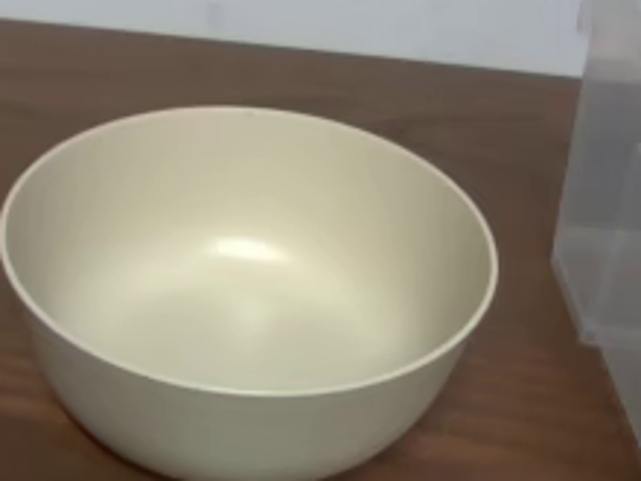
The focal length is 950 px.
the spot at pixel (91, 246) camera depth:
36 centimeters
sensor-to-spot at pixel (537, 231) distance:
46 centimeters
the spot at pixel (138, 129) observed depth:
37 centimeters
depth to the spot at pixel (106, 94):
53 centimeters
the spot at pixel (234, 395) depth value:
25 centimeters
